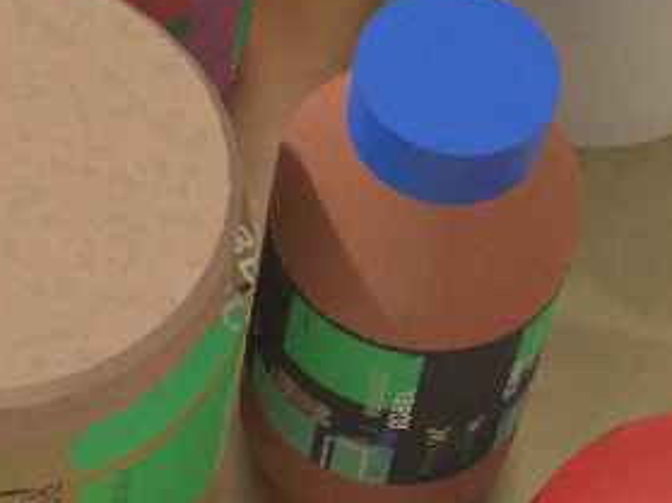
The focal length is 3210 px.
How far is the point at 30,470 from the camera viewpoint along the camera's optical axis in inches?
17.60

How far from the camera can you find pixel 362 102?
46.1cm

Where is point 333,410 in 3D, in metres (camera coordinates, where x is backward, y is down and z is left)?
(-0.506, 0.025, 0.000)

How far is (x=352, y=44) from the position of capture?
0.586 metres

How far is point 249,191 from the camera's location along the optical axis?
567mm

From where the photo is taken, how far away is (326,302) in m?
0.484

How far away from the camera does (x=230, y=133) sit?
1.510 feet

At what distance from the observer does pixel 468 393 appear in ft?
1.639

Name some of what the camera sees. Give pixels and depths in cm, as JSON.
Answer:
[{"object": "bottle", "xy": [413, 263], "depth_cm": 47.3}]

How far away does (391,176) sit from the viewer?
46.6cm
